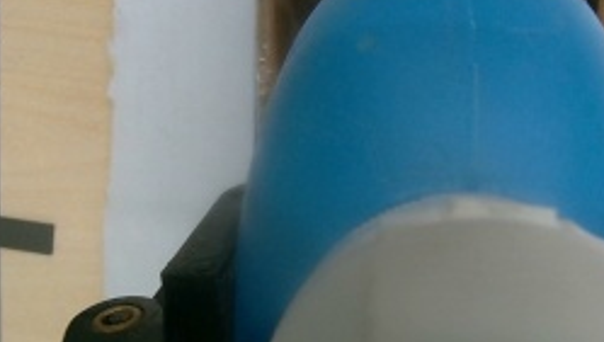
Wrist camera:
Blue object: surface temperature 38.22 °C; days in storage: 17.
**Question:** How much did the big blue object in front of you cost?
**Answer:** I can't tell its price from the picture.

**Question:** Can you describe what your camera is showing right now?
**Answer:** A smooth, rounded blue object with a pale grey rounded shape in front of it fills the right side, with a black part beside it and a whitish strip and light wood-look surface on the left.

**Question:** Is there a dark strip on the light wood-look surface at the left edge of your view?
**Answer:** Yes, there is.

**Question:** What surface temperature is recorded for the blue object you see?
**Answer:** Its recorded surface temperature is 38.22 °C.

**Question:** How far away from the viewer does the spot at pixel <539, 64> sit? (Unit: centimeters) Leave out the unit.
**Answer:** 7.6

